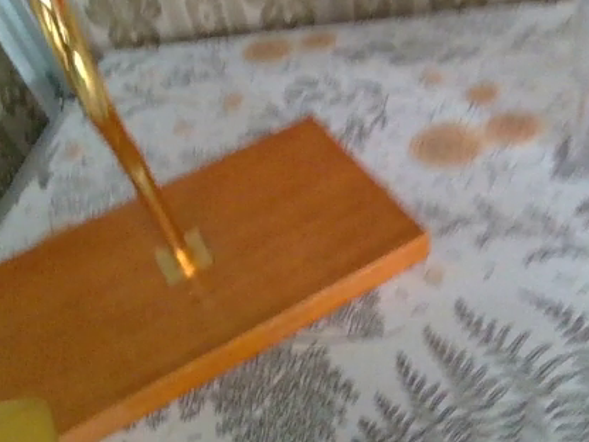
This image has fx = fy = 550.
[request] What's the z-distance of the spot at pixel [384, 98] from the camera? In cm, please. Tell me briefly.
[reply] The distance between the lens and the spot at pixel [384, 98] is 36.4 cm.
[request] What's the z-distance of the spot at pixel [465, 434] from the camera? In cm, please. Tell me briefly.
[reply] The distance between the lens and the spot at pixel [465, 434] is 21.1 cm.
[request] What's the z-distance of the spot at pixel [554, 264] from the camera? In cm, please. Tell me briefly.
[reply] The distance between the lens and the spot at pixel [554, 264] is 25.4 cm.
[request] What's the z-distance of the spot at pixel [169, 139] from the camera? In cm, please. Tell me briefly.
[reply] The distance between the lens and the spot at pixel [169, 139] is 38.2 cm.
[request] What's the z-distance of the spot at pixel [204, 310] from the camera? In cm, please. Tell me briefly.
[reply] The distance between the lens and the spot at pixel [204, 310] is 25.7 cm.
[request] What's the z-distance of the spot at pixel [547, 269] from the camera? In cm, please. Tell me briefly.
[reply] The distance between the lens and the spot at pixel [547, 269] is 25.3 cm.
